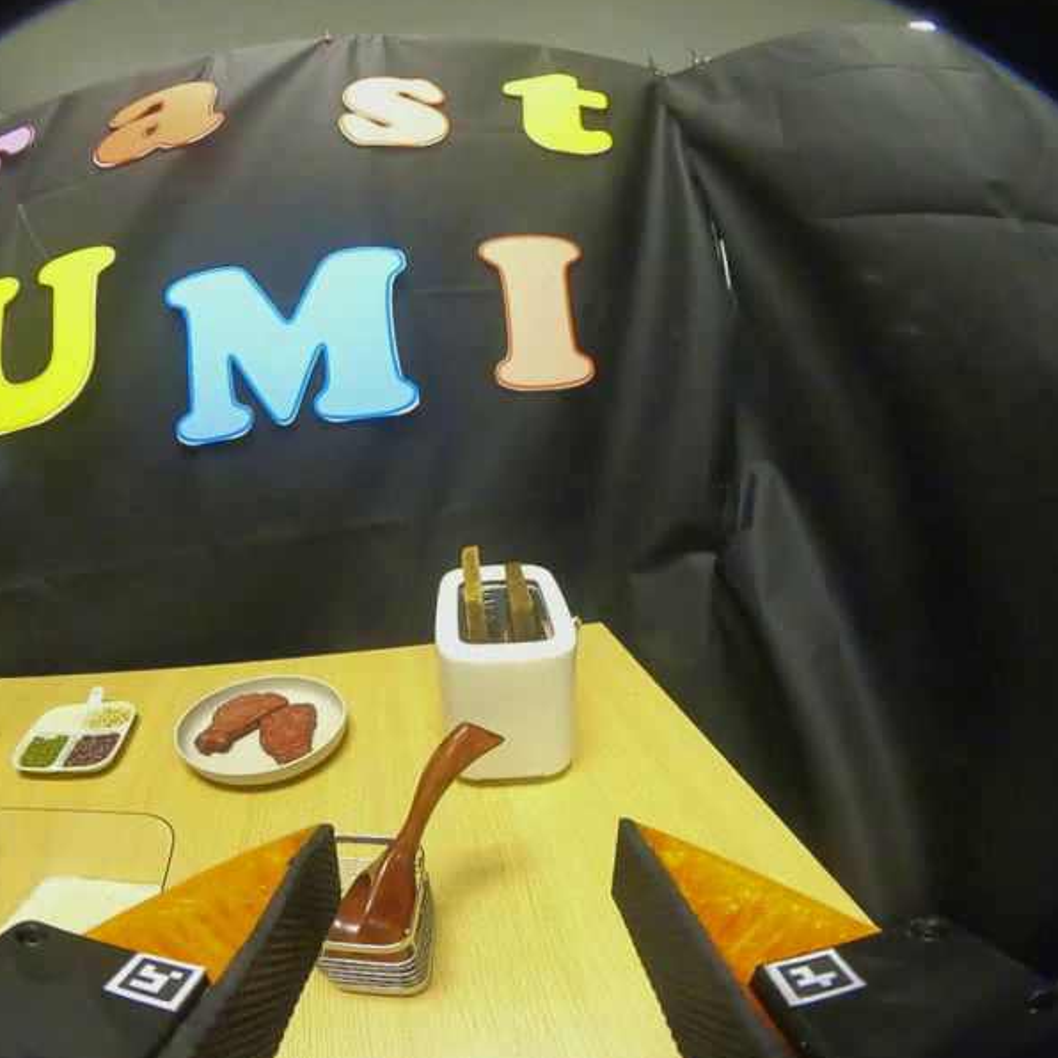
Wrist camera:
Query: Rebuilding this photo as paper cutout layers, should the pale wood-grain worktop seen at (508, 1032) be placed in front of the boxy white toaster seen at (508, 675)?
(A) no (B) yes
Result: B
Query: To bring the camera into contact with one of the glossy wooden spoon seen at (416, 835) or the boxy white toaster seen at (508, 675), which needs less travel?
(A) the glossy wooden spoon (B) the boxy white toaster
Result: A
